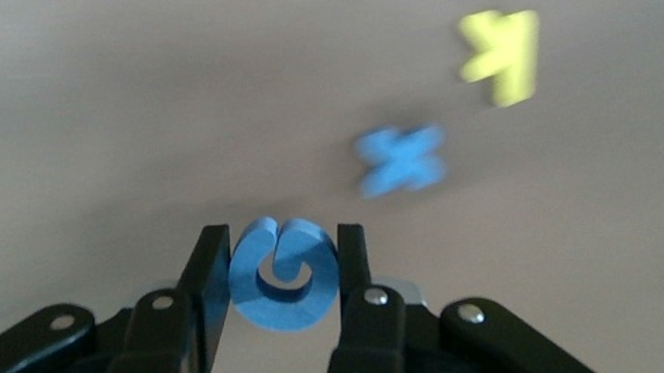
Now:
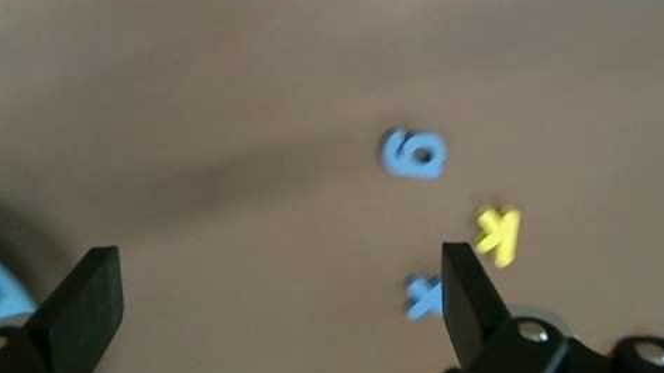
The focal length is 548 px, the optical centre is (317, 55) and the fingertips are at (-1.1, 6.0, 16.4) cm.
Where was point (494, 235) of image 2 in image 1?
[493, 54]
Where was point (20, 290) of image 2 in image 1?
out of view
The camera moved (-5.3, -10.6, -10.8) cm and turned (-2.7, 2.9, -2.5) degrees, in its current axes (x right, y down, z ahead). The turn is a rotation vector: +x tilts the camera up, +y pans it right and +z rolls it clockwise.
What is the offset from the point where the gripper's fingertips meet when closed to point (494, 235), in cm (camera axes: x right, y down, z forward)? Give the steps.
In image 1: (493, 54)
Lens distortion: small
Corrected for the turn = (493, 54) rotated by (2.7, -2.9, 2.5) degrees = (463, 35)
Shift in y = 35 - 235 = -200 px
Pixels from centre = 35 - 55 = -20 px
Depth = (focal length * move down - pixels from centre * move ahead) / shift = (548 * (-10.6) - (-20) * (-10.8)) / (-200) = (-5808.8 - 216) / (-200) = -6024.8 / (-200) = 30.1 cm
Right of the camera = (x - centre x) * depth / focal length = (494 - 317) * 30.1 / 548 = 9.7 cm
Down from the camera = (y - centre y) * depth / focal length = (235 - 55) * 30.1 / 548 = 9.9 cm
Offset = (right, down, depth) - fingertips = (9.7, 9.9, 30.1) - (-1.1, 6.0, 16.4) = (10.8, 3.9, 13.7) cm
Between the fingers? no
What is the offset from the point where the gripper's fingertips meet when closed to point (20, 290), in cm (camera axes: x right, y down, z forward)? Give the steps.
In image 1: out of view, so can't triangulate
Estimated depth ≈ 27.7 cm
Right of the camera ≈ -15.2 cm
Down from the camera ≈ 12.1 cm
Offset = (right, down, depth) - fingertips = (-15.2, 12.1, 27.7) - (-1.1, 6.0, 16.4) = (-14.1, 6.1, 11.3) cm
Between the fingers? no
